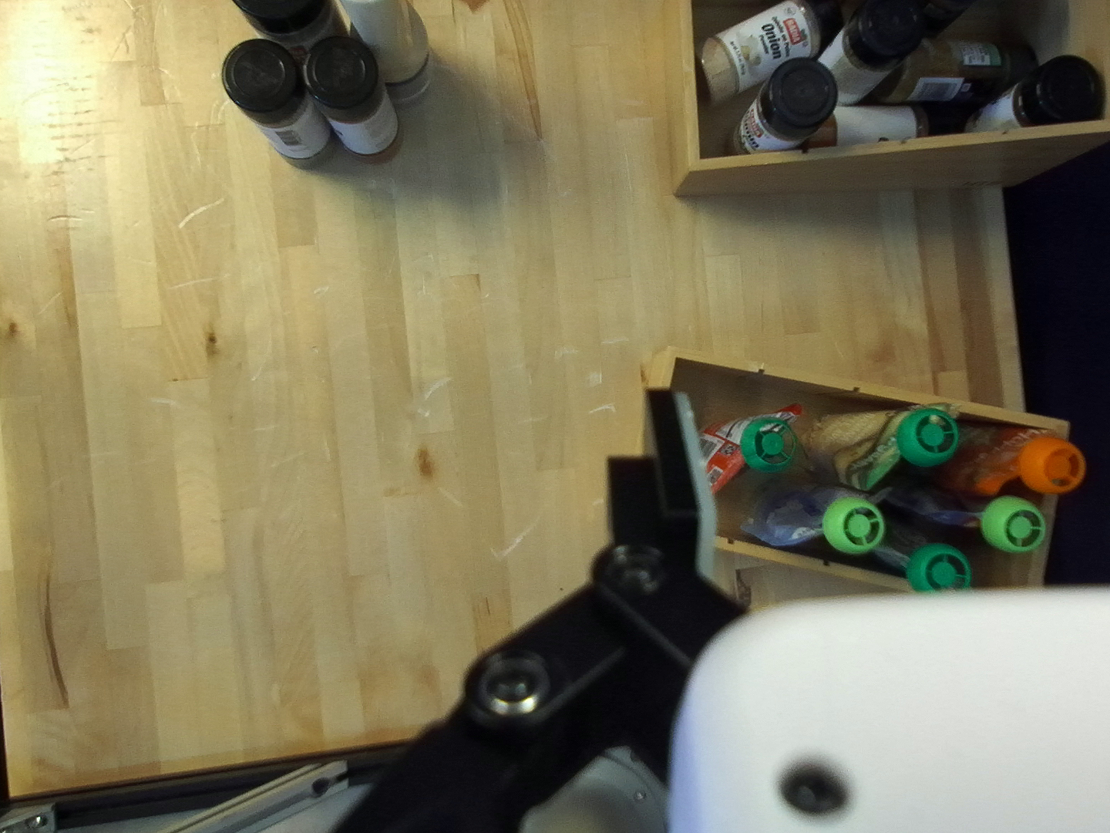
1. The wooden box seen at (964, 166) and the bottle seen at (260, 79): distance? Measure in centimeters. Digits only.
47.0
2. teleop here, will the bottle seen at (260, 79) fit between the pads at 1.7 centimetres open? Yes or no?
no
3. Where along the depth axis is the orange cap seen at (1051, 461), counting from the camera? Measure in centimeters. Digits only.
45.0
